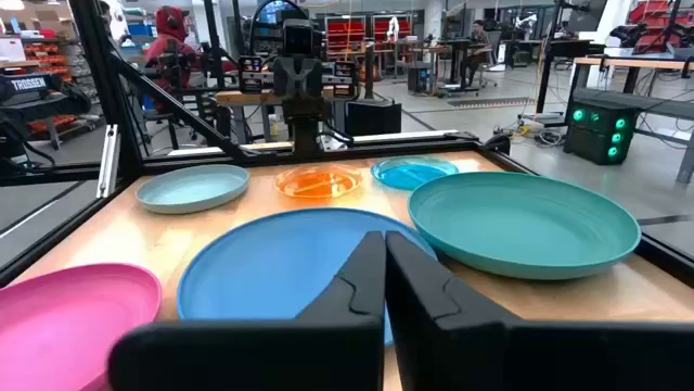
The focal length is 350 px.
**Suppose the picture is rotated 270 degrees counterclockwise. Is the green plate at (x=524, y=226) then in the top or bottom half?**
bottom

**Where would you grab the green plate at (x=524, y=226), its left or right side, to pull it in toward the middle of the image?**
left

